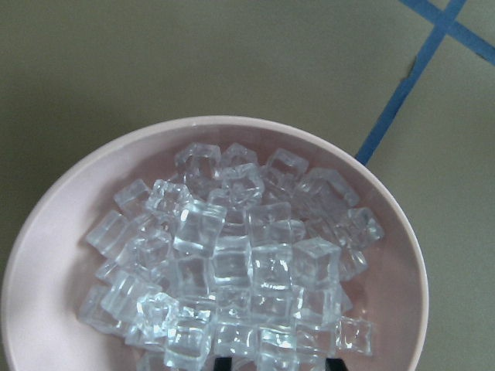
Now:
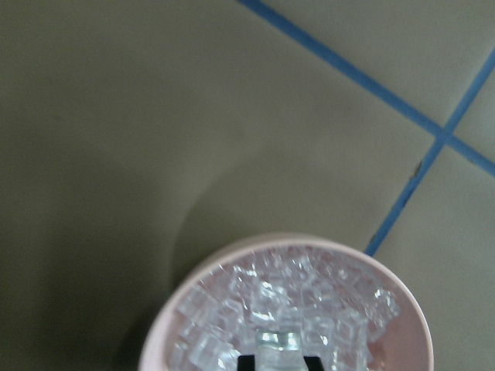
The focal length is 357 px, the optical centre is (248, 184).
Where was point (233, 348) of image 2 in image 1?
[162, 291]
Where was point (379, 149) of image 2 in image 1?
[359, 39]
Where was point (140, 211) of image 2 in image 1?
[50, 123]
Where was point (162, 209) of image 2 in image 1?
[78, 121]
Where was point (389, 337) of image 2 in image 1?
[371, 277]
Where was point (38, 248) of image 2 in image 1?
out of view
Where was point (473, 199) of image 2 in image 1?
[484, 107]
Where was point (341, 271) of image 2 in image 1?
[302, 184]
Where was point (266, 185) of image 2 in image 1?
[212, 89]
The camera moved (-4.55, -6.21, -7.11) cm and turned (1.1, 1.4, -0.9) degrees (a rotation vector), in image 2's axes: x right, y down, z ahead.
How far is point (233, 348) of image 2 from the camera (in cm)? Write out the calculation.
Same point in image 1: (162, 291)
Lens distortion: small
Without the rotation = (162, 291) rotated by (-1.1, -1.4, 0.9) degrees = (150, 298)
Disparity in x = 150 - 233 = -83 px
Pixels from centre = 150 - 248 = -98 px
Depth = (focal length * move right - pixels from centre * move ahead) / disparity = (357 * (-4.55) - (-98) * (-7.11)) / (-83) = (-1624.35 - 696.78) / (-83) = -2321.13 / (-83) = 28.0 cm
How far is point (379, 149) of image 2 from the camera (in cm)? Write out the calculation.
Same point in image 1: (359, 39)
Lens distortion: small
Without the rotation = (359, 39) rotated by (-1.1, -1.4, 0.9) degrees = (351, 50)
Disparity in y = 50 - 149 = -99 px
Pixels from centre = 50 - 184 = -134 px
Depth = (focal length * move down - pixels from centre * move ahead) / disparity = (357 * (-6.21) - (-134) * (-7.11)) / (-99) = (-2216.97 - 952.74) / (-99) = -3169.71 / (-99) = 32.0 cm
